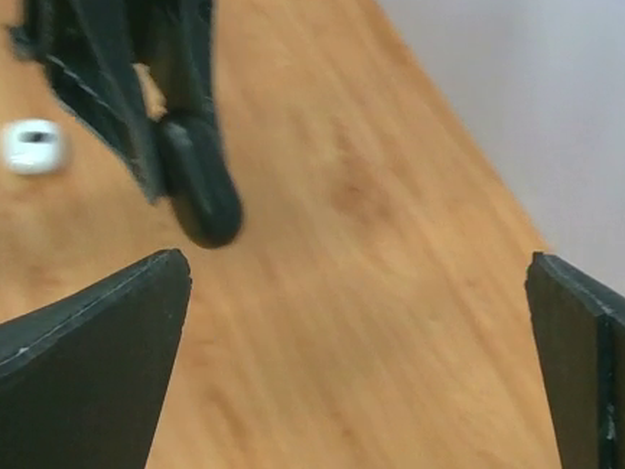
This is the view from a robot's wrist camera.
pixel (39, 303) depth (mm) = 515
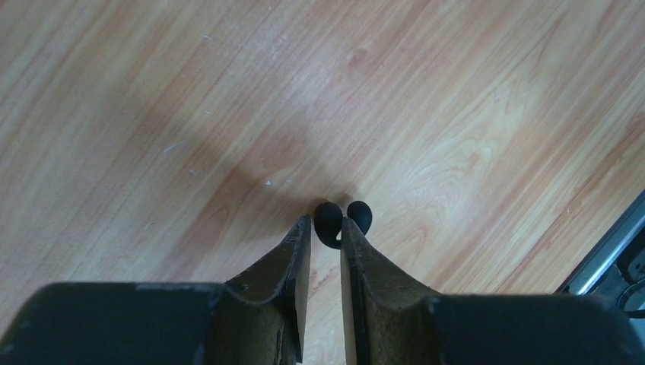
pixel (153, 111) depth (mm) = 115
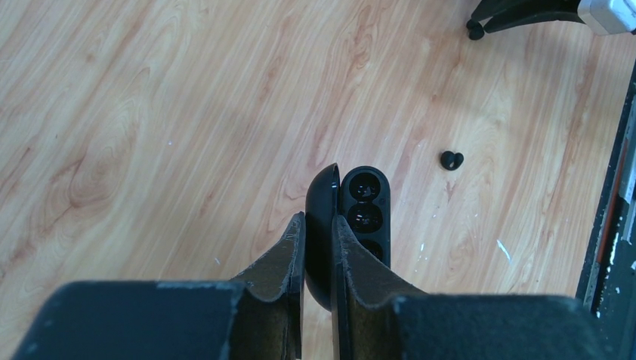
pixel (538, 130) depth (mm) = 412
